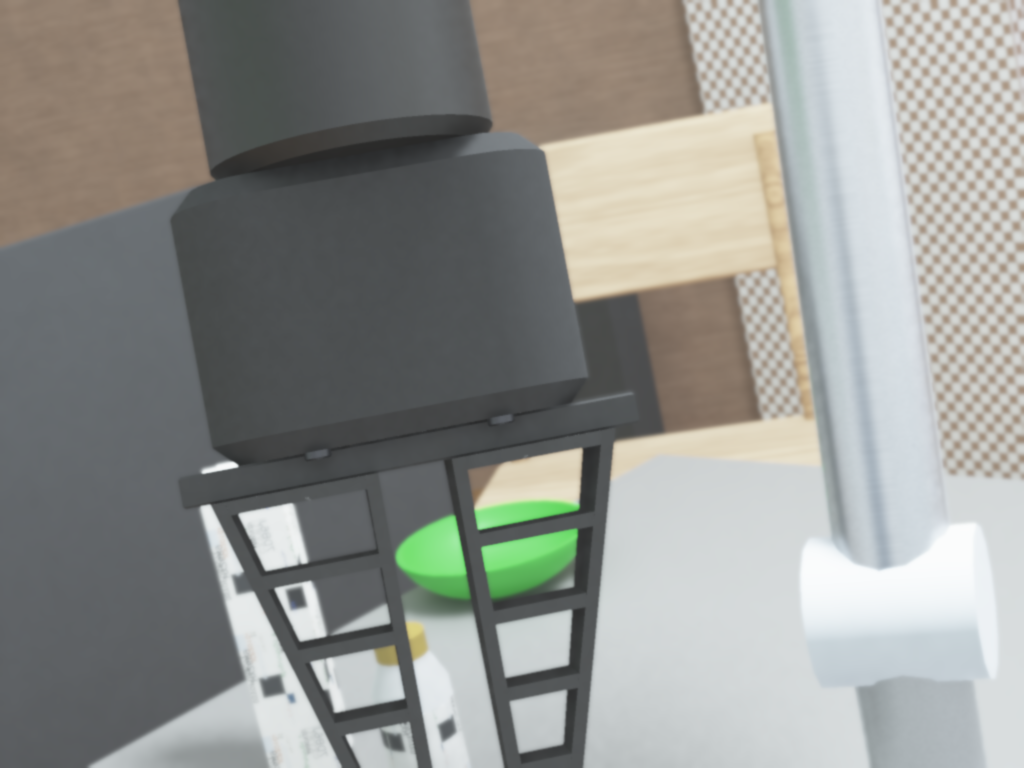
Q1. Is it more than 0.8 meters from the camera to the bottle located at (432, 702)? Answer yes or no.
A1. yes

Q2. What's the range from the camera to the bowl located at (503, 580)? Answer in m.
A2. 1.30

Q3. Between the spot at pixel (699, 443) and the spot at pixel (545, 49), what's closest to the camera?
A3. spot at pixel (699, 443)

Q4. What depth would a depth sensor at the camera report for the spot at pixel (220, 635)? Answer in m.
A4. 1.61

Q5. What distance is the spot at pixel (867, 650) from the camera at? Answer in m.
A5. 0.78

Q6. For this image, determine the depth of the spot at pixel (624, 535). Answer in m.
A6. 1.41

Q7. Give me the range from the camera to the spot at pixel (1022, 130). Answer in m.
A7. 2.99

Q8. Estimate how far the bottle located at (432, 702) lies from the spot at pixel (1022, 130) in the physical scene. Answer in m.
A8. 2.23

